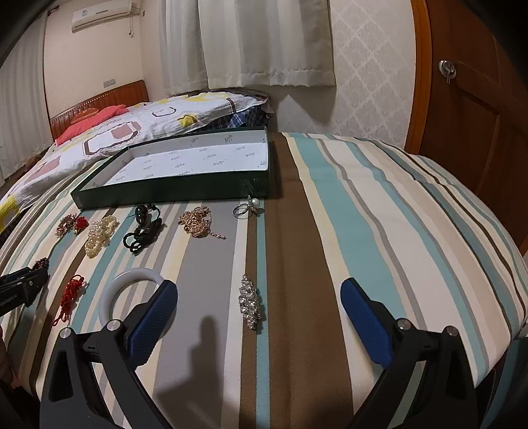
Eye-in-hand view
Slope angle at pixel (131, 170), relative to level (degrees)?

1

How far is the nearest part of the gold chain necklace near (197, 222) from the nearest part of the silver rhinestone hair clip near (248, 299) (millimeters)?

57

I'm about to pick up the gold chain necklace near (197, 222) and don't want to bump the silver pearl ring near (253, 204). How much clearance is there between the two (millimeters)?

24

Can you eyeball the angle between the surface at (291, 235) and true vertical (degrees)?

90

